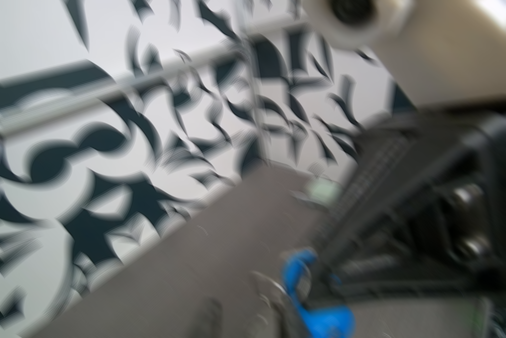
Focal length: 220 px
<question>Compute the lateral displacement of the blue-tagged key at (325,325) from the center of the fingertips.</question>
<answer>About 3.6 cm to the right.</answer>
